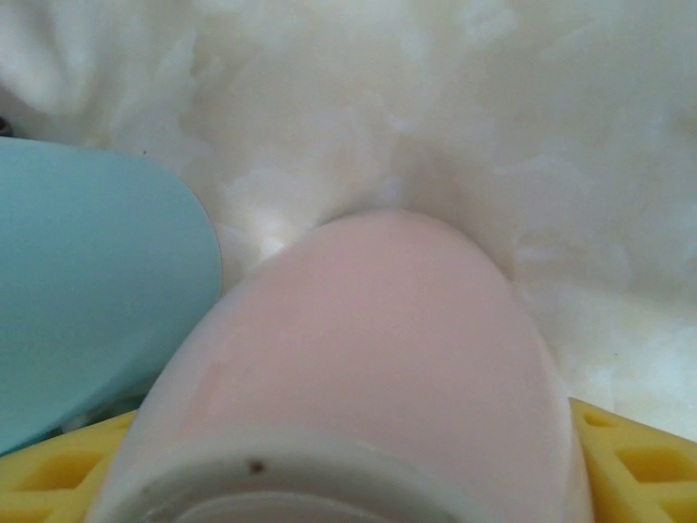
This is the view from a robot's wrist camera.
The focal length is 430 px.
Compare the depth of the pale pink mug at [381, 349] and the surface at [21, 430]. Which is farther?
The surface at [21, 430]
dist the pale pink mug at [381, 349] to the surface at [659, 254]? (Unit: centimetres)
10.5 centimeters
Which is nearest the camera out of the surface at [659, 254] and the surface at [81, 131]?
The surface at [659, 254]
is the surface at [339, 351] behind the surface at [269, 242] depth-wise
(yes/no)
No
Between the surface at [339, 351] and the surface at [212, 280], how far is it? (Unit: centimetres)
9.2 centimeters
